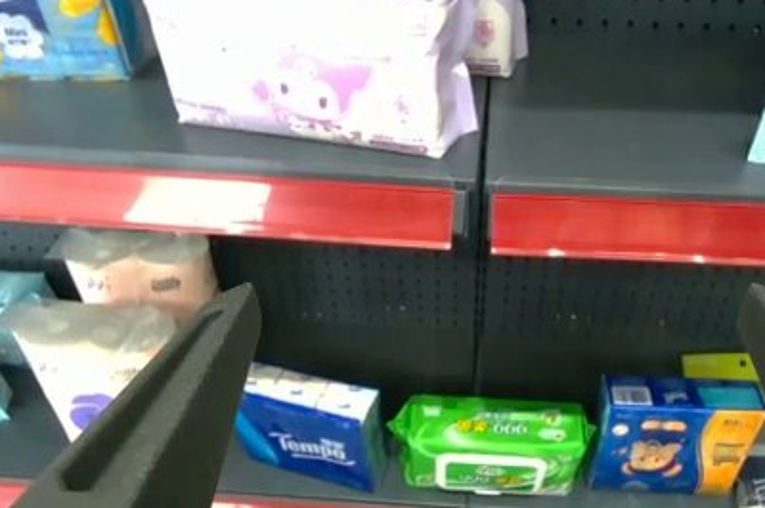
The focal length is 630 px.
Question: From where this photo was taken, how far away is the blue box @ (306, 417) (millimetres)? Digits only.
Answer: 592

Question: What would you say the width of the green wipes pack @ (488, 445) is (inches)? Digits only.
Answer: 3.8

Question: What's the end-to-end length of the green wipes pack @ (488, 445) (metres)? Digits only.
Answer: 0.180

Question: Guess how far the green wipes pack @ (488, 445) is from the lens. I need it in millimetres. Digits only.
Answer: 623

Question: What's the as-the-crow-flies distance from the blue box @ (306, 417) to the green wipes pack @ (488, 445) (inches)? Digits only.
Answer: 7.0

